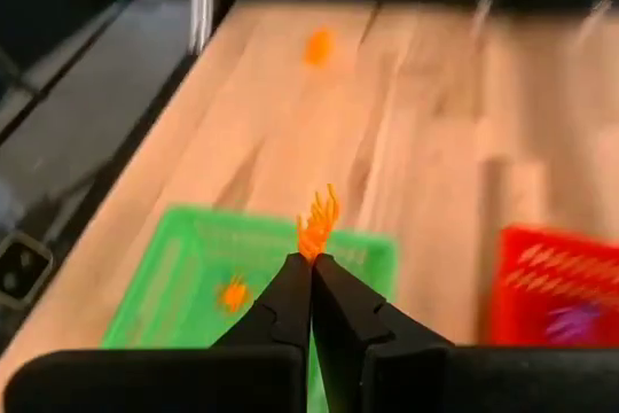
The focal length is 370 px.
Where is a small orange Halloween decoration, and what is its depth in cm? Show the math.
Position in the image: (234, 296)
Edge pixels: (222, 306), (244, 284)
Size in the image = √((244 − 222)² + (306 − 284)²) = 31 px
Physical size ≈ 2.2 cm
Depth = focal length × physical size ÷ size in the image = 370 × 2.2 ÷ 31 = 26.3 cm
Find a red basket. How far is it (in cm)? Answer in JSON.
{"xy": [565, 286], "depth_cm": 22.9}
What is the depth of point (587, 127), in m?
0.314
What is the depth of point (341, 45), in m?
0.424
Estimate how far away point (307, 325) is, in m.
0.066
